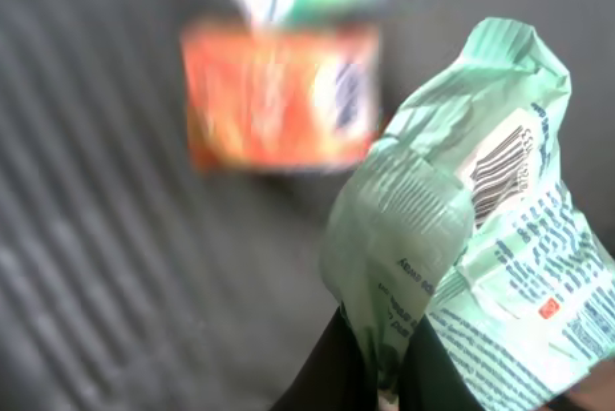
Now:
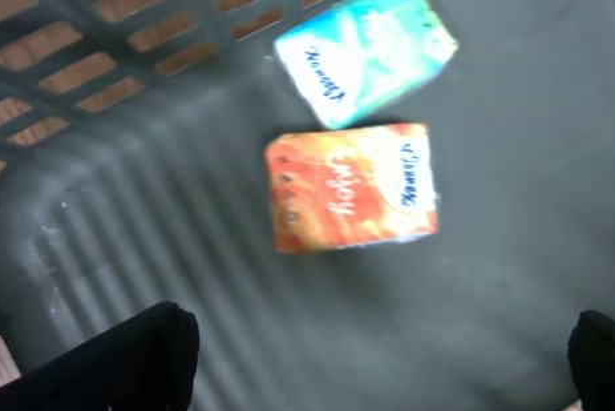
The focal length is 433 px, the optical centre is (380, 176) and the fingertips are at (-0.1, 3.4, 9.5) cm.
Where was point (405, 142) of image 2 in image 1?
[349, 61]
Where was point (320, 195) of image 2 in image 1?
[246, 110]
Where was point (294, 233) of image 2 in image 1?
[213, 146]
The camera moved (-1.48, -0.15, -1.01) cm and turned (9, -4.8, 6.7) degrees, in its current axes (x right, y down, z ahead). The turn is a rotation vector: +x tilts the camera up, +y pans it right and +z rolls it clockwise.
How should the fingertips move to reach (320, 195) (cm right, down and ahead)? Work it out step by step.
Match in image 1: (246, 110)
Lens distortion: small
With the camera's turn undone = (246, 110) rotated by (-9, 4.8, -6.7) degrees = (283, 193)
Parallax in x = 283 - 320 = -37 px
Pixels from centre = 283 - 380 = -97 px
Depth = (focal length * move right - pixels from centre * move ahead) / parallax = (433 * (-1.48) - (-97) * (-1.01)) / (-37) = (-640.84 - 97.97) / (-37) = -738.81 / (-37) = 20.0 cm
Right of the camera = (x - centre x) * depth / focal length = (320 - 380) * 20.0 / 433 = -2.8 cm
Down from the camera = (y - centre y) * depth / focal length = (195 - 176) * 20.0 / 433 = 0.9 cm
From the fingertips = (right, down, depth) - fingertips = (-2.8, 0.9, 20.0) - (-0.1, 3.4, 9.5) = (-2.7, -2.5, 10.5) cm
Would closing now pinch that exact spot? no
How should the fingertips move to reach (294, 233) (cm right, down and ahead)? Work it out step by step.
Match in image 1: (213, 146)
Lens distortion: small
With the camera's turn undone = (213, 146) rotated by (-9, 4.8, -6.7) degrees = (254, 231)
Parallax in x = 254 - 294 = -40 px
Pixels from centre = 254 - 380 = -126 px
Depth = (focal length * move right - pixels from centre * move ahead) / parallax = (433 * (-1.48) - (-126) * (-1.01)) / (-40) = (-640.84 - 127.26) / (-40) = -768.1 / (-40) = 19.2 cm
Right of the camera = (x - centre x) * depth / focal length = (294 - 380) * 19.2 / 433 = -3.8 cm
Down from the camera = (y - centre y) * depth / focal length = (233 - 176) * 19.2 / 433 = 2.5 cm
From the fingertips = (right, down, depth) - fingertips = (-3.8, 2.5, 19.2) - (-0.1, 3.4, 9.5) = (-3.7, -0.9, 9.7) cm
Would closing now pinch that exact spot? no
